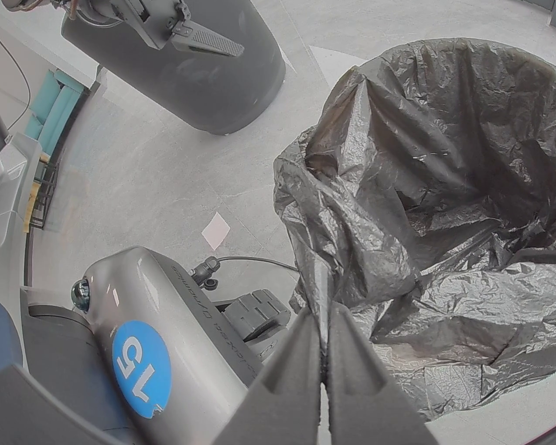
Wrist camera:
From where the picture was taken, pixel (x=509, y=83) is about 7.6 centimeters away.
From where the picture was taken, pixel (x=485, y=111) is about 9.9 centimeters away.
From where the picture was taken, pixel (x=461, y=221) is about 17.2 centimeters away.
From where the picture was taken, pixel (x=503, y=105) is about 8.7 centimeters away.
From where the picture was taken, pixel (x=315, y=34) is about 49.5 centimeters away.
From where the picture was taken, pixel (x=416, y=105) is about 11.7 centimeters away.
